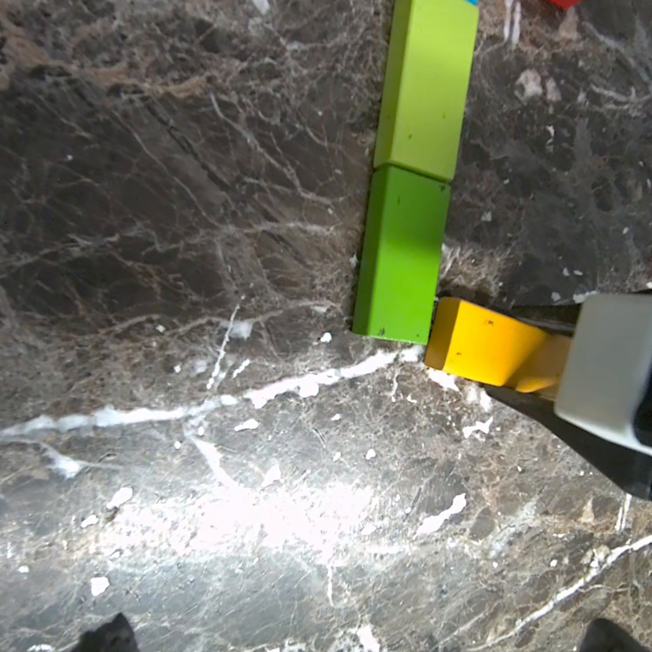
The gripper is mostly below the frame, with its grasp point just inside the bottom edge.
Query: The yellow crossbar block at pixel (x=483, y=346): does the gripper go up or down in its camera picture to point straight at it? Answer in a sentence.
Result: Move up in the image.
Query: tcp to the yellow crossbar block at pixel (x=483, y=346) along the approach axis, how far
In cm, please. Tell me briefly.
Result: 12.2 centimeters.
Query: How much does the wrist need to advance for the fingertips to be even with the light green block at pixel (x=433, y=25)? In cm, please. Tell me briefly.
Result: 14.4 centimeters or so.
